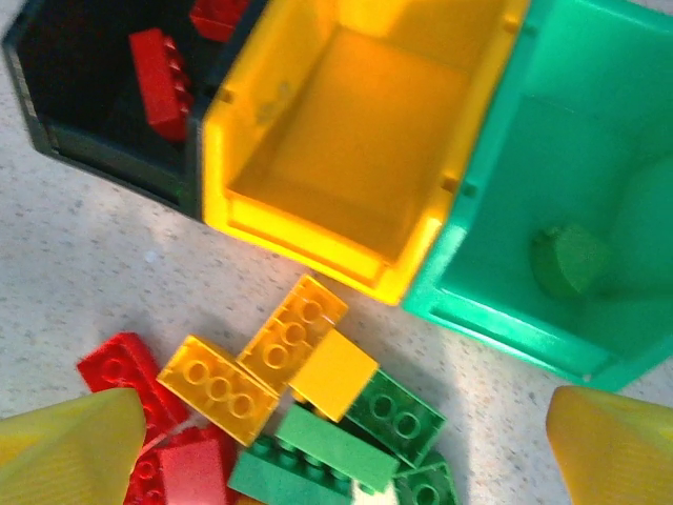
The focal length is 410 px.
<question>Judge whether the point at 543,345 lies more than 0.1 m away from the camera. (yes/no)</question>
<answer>yes</answer>
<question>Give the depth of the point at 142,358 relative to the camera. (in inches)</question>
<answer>9.4 in</answer>
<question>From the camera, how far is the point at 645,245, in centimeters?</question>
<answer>22.1 cm</answer>
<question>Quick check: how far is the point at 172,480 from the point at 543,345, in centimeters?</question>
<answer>20.6 cm</answer>
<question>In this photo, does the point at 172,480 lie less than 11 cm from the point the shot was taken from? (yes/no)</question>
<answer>no</answer>
